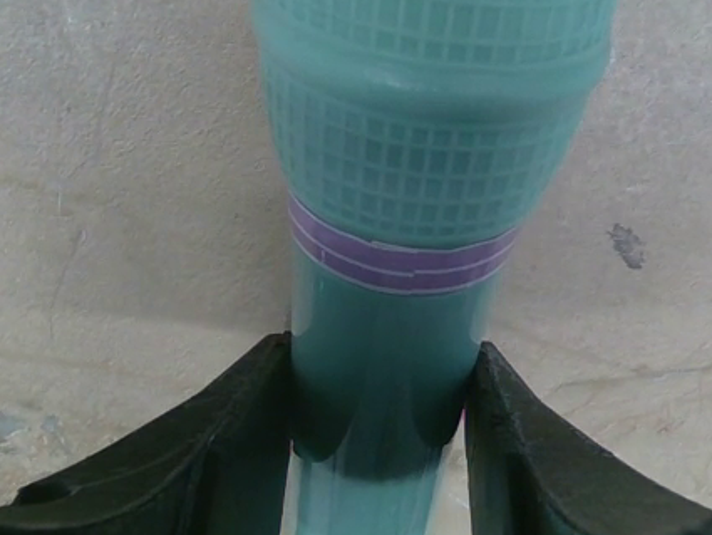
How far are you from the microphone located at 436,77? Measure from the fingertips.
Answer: 3 inches
